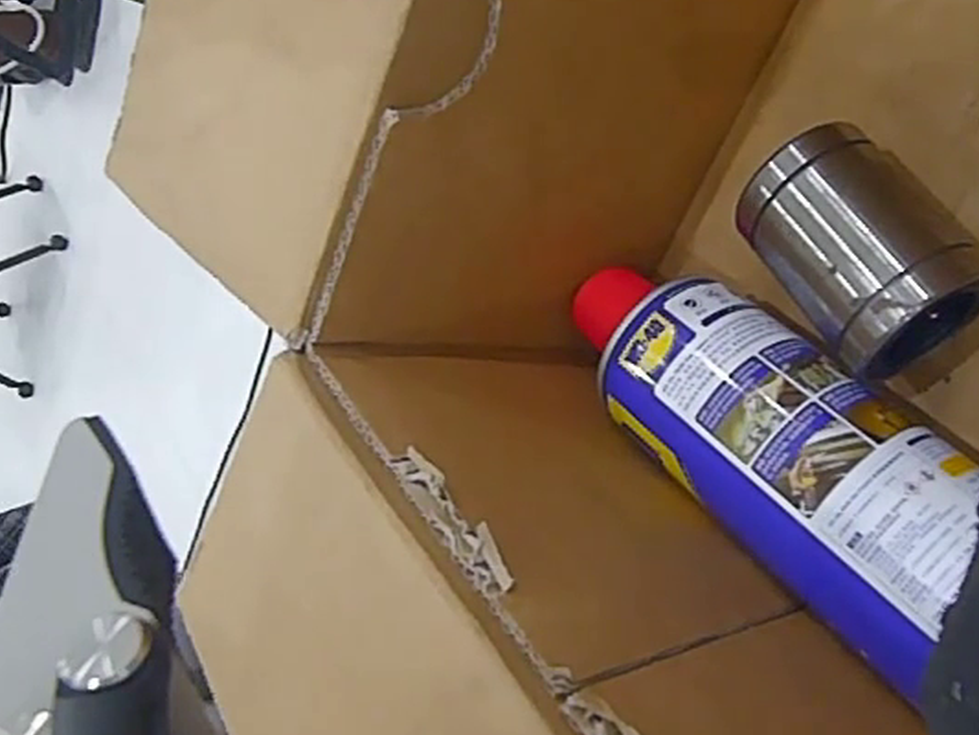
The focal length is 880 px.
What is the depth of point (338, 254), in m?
0.278
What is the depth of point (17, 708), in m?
0.081
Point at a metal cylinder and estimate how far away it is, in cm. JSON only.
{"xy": [871, 254], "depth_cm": 25.6}
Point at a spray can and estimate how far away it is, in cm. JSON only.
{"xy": [847, 497], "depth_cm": 24.7}
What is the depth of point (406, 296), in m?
0.301
